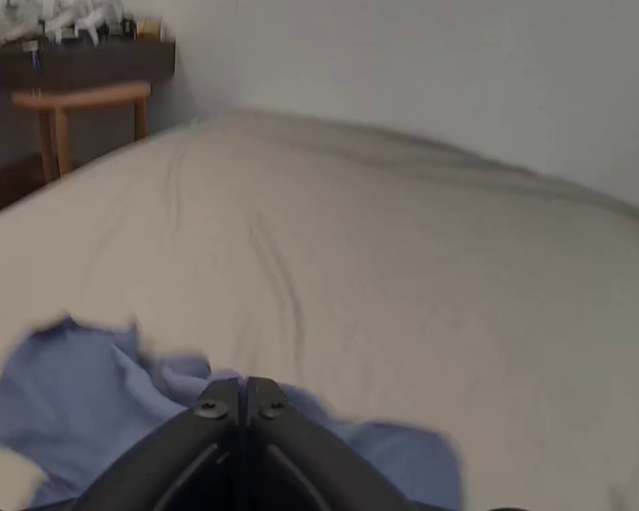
(1) What depth would a depth sensor at the camera report for pixel (68, 265), in mm?
Solution: 443
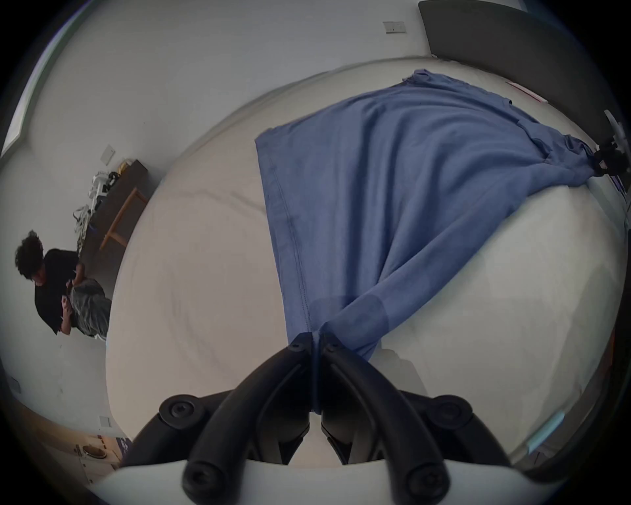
(2) What depth would a depth sensor at the camera report for pixel (407, 131), in mm?
Solution: 212
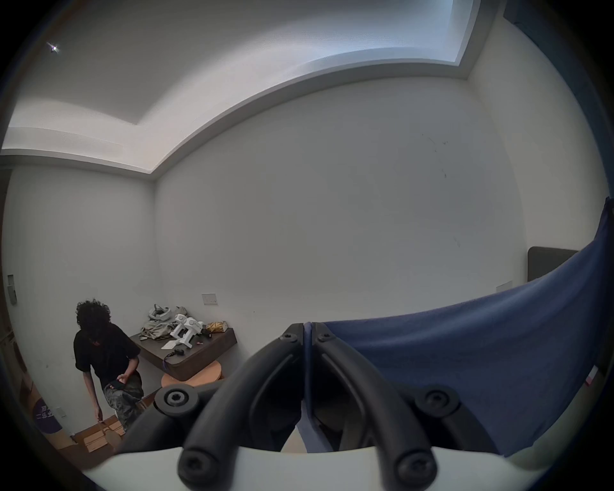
(3) What depth would a depth sensor at the camera report for pixel (416, 212), in mm?
Solution: 862
